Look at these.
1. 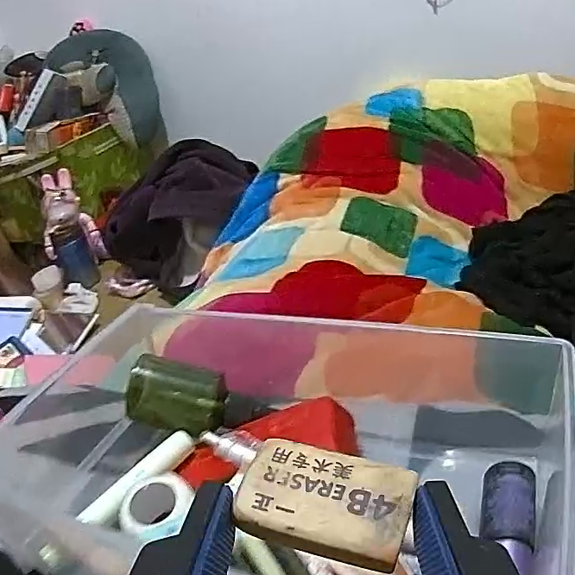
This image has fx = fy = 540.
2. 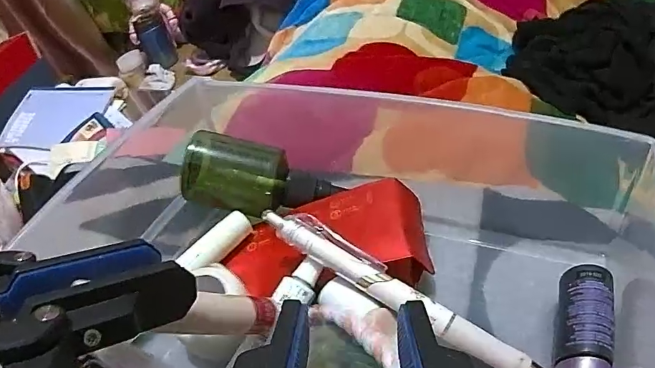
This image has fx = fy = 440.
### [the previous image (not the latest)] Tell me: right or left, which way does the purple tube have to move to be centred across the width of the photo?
left

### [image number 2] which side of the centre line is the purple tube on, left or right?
right

